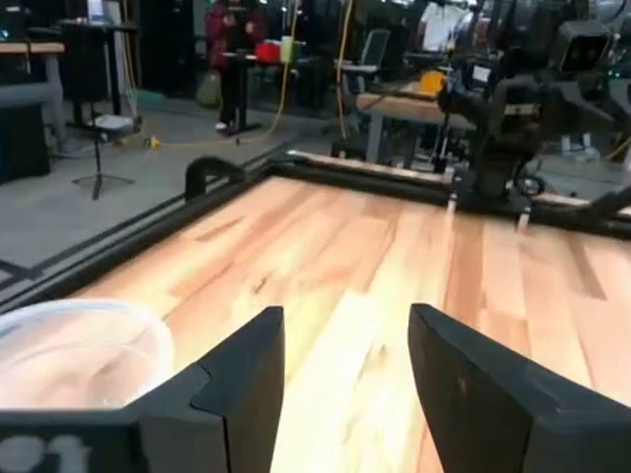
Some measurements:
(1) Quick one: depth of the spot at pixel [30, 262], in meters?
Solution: 2.185m
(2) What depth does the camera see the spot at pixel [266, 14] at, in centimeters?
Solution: 452.5cm
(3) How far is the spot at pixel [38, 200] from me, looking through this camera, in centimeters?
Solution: 292.8cm
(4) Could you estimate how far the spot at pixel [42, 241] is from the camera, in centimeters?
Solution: 240.4cm
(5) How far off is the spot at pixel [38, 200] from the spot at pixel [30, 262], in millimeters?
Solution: 921mm
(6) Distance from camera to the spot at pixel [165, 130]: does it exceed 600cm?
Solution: no
